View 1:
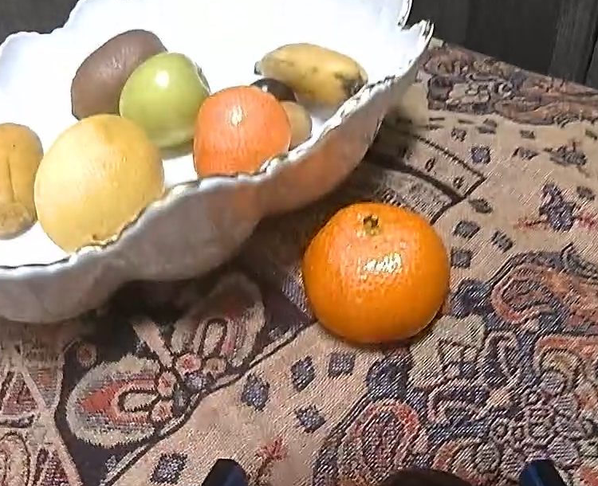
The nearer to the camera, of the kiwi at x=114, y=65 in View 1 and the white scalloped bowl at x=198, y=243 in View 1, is the white scalloped bowl.
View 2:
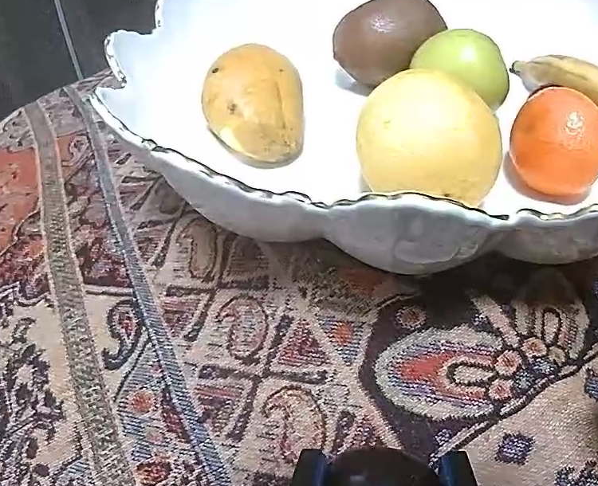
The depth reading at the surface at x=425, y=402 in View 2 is 6 inches.
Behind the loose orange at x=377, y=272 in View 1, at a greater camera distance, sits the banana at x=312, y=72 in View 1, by 3 inches.
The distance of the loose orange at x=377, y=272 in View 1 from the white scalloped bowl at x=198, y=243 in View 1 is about 2 inches.
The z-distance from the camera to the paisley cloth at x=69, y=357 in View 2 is 7 inches.
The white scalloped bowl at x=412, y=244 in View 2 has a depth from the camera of 5 inches.
